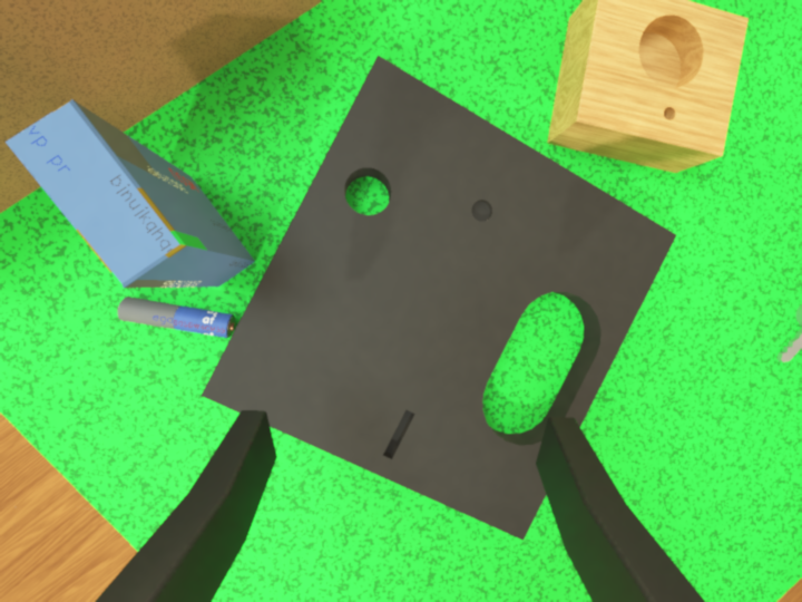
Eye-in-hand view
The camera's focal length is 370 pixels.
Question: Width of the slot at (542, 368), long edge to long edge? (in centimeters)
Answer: 4.2 cm.

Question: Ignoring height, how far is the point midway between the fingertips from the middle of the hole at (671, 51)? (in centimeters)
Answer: 18.8 cm.

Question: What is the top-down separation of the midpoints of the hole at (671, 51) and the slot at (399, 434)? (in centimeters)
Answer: 20.4 cm.

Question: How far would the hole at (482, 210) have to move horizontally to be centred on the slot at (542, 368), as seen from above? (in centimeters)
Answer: 7.8 cm.

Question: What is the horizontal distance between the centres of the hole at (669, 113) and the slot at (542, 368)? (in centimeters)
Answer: 12.3 cm.

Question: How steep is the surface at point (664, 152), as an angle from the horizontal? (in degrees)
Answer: 90 deg.

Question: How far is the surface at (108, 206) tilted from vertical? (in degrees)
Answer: 90 deg.

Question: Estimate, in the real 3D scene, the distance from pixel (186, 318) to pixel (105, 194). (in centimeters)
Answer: 7.0 cm.

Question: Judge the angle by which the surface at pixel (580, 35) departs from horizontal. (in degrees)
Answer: 90 deg.

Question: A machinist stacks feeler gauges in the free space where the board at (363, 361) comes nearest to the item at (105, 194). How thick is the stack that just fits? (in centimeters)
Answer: 0.9 cm.

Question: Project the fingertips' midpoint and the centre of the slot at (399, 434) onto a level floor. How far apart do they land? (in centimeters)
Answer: 2.3 cm.

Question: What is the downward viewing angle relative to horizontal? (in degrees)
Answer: 83 deg.

